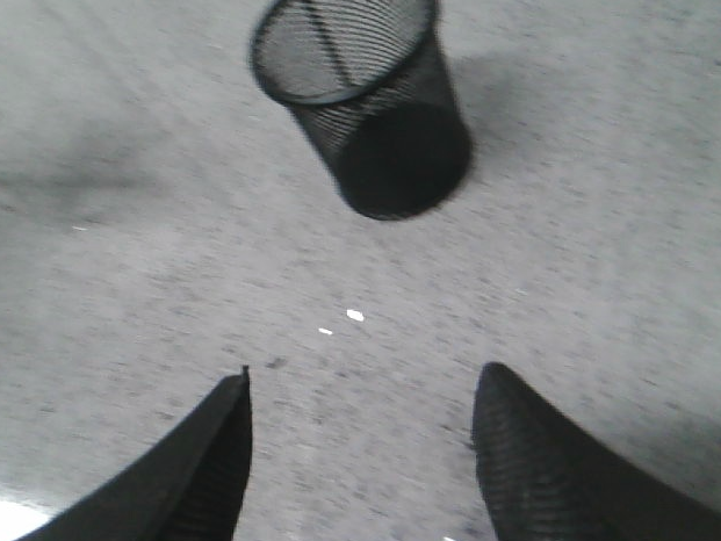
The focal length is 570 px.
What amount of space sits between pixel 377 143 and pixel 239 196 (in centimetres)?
13.0

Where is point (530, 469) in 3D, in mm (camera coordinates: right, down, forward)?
(25, 29, 84)

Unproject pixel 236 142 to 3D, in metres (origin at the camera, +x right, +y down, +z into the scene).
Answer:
(-0.084, -0.086, 0.382)

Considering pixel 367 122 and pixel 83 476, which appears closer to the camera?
pixel 367 122

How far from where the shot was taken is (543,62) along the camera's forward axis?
1.057 feet

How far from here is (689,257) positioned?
0.800ft

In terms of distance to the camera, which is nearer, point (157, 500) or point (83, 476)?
point (157, 500)

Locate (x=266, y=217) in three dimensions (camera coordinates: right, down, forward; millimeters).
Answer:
(-56, -32, 340)

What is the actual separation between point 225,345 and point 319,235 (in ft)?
0.258

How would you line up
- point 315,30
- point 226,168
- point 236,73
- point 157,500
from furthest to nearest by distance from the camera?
point 236,73, point 226,168, point 315,30, point 157,500

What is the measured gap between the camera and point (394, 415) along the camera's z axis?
0.841 ft

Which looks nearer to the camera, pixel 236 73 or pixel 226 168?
pixel 226 168

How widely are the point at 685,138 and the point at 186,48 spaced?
1.207ft

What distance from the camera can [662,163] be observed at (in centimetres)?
26.8

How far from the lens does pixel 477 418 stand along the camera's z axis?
11.1 cm

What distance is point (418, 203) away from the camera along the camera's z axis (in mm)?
297

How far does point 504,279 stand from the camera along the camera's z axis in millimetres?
268

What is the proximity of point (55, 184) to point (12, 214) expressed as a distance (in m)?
0.039

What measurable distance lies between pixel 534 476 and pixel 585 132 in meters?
0.248

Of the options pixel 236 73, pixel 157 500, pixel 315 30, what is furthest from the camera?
pixel 236 73

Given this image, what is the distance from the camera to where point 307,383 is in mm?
279

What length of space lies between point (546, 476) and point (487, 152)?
0.250m

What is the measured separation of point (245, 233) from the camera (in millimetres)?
340
